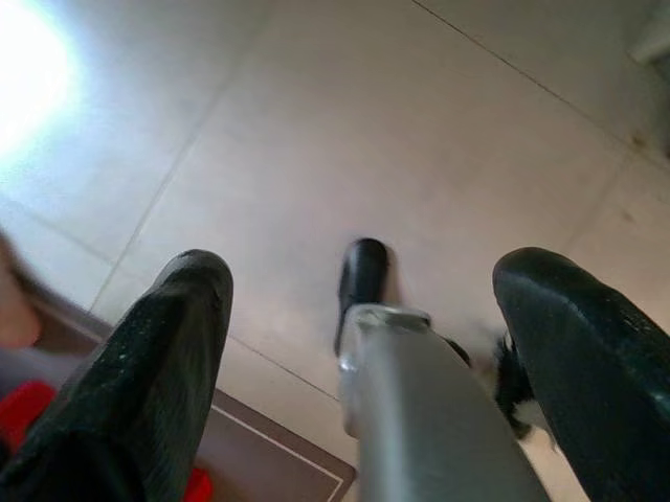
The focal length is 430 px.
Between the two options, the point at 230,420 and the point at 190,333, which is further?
the point at 230,420

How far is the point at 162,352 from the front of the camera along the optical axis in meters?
0.064

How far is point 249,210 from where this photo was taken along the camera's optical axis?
0.678 metres

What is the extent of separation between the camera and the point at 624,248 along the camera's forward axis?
2.214ft

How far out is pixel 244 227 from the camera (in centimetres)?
68.0

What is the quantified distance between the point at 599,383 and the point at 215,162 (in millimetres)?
671

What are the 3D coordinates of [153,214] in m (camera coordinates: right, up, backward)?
(-0.301, 0.053, -0.683)

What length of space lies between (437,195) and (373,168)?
108 mm

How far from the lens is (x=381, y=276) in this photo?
2.083ft

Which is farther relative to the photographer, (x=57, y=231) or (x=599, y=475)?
(x=57, y=231)

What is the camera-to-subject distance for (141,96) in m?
0.673

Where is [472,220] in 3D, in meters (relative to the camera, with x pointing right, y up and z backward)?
(0.205, 0.044, -0.668)

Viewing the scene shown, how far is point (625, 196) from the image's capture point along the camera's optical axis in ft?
2.202

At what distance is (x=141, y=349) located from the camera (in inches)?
2.47

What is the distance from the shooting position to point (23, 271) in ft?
2.230

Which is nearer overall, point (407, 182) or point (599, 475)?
point (599, 475)

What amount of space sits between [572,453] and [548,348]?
18 millimetres

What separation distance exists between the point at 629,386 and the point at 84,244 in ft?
2.547

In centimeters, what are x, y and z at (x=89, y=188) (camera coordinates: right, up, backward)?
(-40.4, 9.5, -68.2)

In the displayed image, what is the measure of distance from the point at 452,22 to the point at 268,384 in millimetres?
642

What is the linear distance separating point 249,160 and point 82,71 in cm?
30.2
